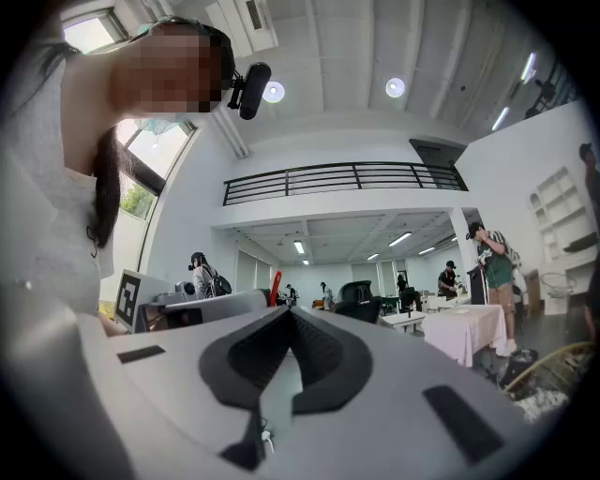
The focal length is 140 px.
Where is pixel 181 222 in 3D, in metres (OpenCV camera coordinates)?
(-2.155, -0.326, 2.267)

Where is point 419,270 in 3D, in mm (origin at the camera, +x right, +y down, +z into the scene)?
(4827, 1189, 4334)

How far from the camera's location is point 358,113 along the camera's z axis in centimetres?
321.3

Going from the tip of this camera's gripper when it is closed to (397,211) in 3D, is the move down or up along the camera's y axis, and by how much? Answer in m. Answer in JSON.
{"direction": "up", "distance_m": 0.608}

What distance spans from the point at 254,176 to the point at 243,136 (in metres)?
1.747

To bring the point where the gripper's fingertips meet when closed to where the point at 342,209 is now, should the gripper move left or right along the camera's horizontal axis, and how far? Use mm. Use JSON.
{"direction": "right", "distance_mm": 907}

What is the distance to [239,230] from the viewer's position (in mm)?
3902

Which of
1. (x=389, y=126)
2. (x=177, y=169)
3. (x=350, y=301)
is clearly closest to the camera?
(x=350, y=301)

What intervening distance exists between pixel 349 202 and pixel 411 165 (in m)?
2.111

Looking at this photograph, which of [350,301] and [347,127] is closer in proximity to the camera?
[350,301]

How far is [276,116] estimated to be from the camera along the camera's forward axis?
3334 mm

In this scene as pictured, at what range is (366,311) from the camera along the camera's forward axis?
101.1cm

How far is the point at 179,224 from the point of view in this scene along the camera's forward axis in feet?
7.302

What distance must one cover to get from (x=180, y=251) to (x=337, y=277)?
508.1 cm

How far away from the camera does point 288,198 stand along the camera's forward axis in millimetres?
2850

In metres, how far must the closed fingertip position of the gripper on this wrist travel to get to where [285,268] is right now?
5.932

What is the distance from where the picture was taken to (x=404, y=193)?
2.277 metres

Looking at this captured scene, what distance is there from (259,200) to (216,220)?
1196mm

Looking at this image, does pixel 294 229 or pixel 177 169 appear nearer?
pixel 177 169

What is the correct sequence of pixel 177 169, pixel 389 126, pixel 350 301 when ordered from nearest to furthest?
pixel 350 301 → pixel 177 169 → pixel 389 126

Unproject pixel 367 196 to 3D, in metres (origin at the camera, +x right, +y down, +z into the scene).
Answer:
(1.385, -0.827, 2.457)

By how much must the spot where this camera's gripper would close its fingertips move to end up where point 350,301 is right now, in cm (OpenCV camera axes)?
(44.2, 42.9, 90.1)

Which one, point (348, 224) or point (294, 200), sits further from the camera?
point (348, 224)

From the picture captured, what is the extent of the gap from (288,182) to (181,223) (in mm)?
2447

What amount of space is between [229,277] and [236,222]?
1.639 meters

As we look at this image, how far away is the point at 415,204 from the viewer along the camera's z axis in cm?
217.6

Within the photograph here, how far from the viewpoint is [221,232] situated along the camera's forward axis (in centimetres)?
344.1
